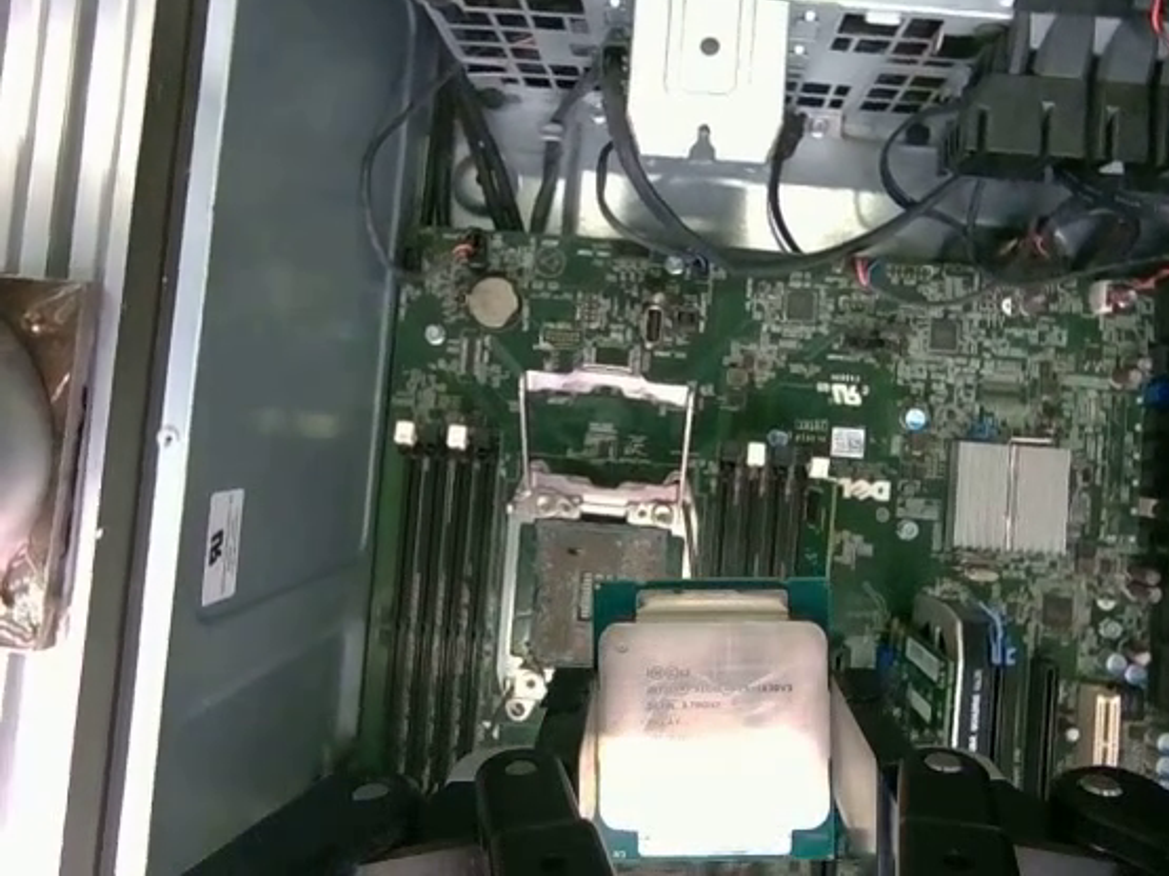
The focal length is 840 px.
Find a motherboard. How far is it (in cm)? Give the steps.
Pixel: (915, 439)
Endpoints: (379, 508), (1144, 513)
Size in the image = √((1144 - 379)² + (513 - 508)²) = 765 px
Physical size ≈ 30.4 cm
Depth = focal length · physical size / size in the image = 840 · 30.4 / 765 = 33.4 cm
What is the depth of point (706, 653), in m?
0.156
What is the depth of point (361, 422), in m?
0.318
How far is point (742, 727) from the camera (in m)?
0.152
